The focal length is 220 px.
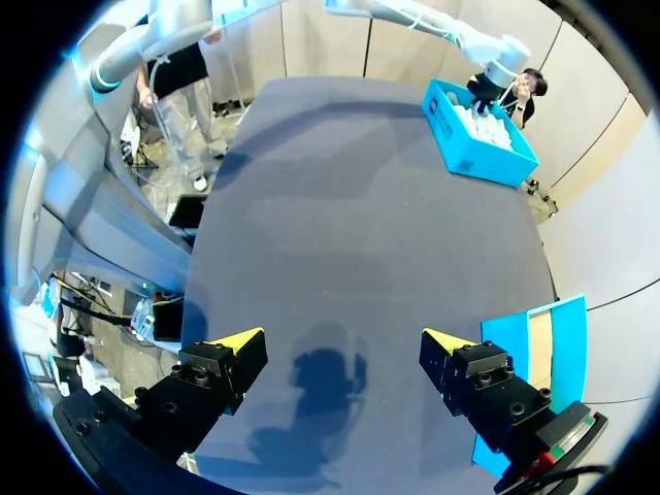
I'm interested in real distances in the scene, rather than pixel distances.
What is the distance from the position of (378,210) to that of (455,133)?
32.5cm

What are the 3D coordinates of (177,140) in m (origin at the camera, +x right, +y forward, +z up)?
(-1.009, 0.895, 0.686)

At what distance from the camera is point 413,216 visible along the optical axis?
18.63 inches

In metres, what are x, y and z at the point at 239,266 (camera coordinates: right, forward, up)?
(-0.214, 0.409, -0.027)

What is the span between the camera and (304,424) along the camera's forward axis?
0.307m

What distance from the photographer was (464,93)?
22.10 inches

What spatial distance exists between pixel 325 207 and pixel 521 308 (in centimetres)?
55.2

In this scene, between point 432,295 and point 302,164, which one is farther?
point 302,164

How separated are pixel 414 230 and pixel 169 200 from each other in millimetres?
1875

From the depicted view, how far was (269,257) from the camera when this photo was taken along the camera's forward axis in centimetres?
42.0

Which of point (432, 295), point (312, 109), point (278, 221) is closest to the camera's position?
point (432, 295)

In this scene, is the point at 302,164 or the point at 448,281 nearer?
the point at 448,281

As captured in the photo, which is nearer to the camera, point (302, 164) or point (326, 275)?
point (326, 275)

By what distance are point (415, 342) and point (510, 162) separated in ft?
1.846

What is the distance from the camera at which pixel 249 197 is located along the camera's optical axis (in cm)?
46.9

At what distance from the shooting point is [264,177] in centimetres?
49.1

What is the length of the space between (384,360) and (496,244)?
0.402m

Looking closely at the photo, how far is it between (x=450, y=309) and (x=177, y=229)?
1.205m

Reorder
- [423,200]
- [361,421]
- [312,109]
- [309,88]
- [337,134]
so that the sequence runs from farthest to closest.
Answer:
[309,88] → [312,109] → [337,134] → [423,200] → [361,421]

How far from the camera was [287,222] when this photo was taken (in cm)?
45.0

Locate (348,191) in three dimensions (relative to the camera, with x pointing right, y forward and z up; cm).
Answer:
(0.9, 48.7, 14.4)

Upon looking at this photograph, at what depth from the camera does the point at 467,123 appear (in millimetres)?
516

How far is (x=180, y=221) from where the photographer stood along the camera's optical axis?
884 mm
